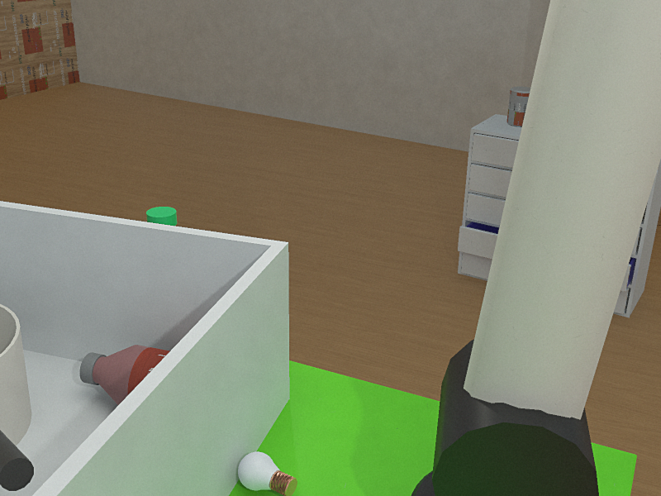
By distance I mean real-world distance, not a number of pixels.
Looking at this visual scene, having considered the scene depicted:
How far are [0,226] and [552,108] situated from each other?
0.583 m

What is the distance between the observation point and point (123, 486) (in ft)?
1.564

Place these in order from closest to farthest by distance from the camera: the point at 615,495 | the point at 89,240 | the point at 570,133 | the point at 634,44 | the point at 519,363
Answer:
the point at 634,44, the point at 570,133, the point at 519,363, the point at 615,495, the point at 89,240

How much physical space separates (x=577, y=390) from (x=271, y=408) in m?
0.319

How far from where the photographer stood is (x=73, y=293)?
0.799m

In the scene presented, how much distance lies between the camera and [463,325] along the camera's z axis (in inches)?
88.81

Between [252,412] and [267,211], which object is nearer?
[252,412]

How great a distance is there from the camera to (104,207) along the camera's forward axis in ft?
10.014

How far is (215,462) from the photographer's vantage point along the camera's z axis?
0.615 meters

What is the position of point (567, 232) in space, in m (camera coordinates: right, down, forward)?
(0.136, -0.009, 0.451)

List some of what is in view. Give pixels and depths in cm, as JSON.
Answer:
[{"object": "bulb", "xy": [264, 474], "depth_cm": 64.3}]

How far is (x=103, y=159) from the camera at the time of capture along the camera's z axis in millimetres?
3600

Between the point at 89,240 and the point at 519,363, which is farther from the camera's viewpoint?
the point at 89,240

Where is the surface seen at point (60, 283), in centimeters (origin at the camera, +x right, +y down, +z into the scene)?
(-27.5, 3.7, 79.8)

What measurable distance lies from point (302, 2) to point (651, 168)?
377.7cm

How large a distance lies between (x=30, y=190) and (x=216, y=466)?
286.6 cm

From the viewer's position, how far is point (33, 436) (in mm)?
717

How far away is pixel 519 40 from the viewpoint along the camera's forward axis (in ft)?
11.464
